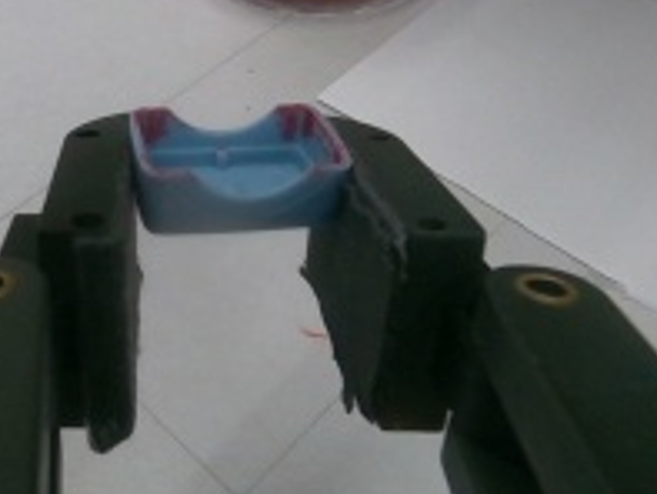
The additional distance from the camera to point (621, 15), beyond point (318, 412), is 8.9 centimetres.
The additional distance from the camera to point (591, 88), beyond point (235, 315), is 5.7 centimetres.
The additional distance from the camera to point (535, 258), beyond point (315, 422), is 3.1 centimetres.
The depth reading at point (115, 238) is 7.7 centimetres.
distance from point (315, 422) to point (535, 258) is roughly 6.8 centimetres
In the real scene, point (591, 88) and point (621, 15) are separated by 3.7 centimetres, point to point.
